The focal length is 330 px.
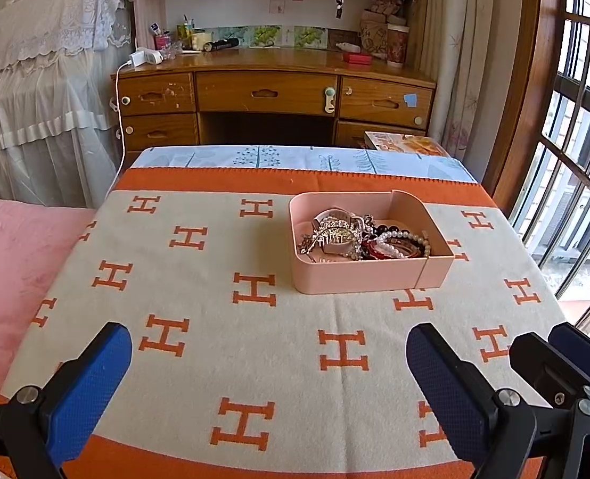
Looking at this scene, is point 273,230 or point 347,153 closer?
point 273,230

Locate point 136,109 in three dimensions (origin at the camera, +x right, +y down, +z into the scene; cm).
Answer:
(-59.3, -49.4, 106.7)

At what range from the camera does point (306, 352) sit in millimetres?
294

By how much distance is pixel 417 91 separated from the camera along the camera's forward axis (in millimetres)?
991

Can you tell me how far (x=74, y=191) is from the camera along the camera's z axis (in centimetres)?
119.6

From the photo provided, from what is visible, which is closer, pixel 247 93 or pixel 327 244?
pixel 327 244

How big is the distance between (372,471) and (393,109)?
1086 millimetres

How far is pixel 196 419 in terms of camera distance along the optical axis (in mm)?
236

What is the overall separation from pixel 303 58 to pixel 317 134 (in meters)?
0.304

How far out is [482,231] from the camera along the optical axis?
0.449 meters

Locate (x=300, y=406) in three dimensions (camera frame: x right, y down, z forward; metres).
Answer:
(0.007, 0.142, 0.253)

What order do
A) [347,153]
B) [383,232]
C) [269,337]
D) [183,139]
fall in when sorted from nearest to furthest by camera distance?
1. [269,337]
2. [383,232]
3. [347,153]
4. [183,139]

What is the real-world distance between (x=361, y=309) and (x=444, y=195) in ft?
0.986

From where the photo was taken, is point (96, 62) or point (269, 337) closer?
point (269, 337)

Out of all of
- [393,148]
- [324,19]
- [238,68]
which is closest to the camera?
[393,148]

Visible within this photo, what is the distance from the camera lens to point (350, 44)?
129.1 cm

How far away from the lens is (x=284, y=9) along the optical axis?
126.6 cm

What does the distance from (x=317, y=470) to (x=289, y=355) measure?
113 mm

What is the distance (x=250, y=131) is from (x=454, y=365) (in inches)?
51.12

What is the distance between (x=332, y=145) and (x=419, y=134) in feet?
1.086

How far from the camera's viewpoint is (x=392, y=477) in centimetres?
20.3

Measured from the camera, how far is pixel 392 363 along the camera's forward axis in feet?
0.942

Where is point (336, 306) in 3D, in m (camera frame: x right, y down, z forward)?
(0.044, 0.070, 0.338)
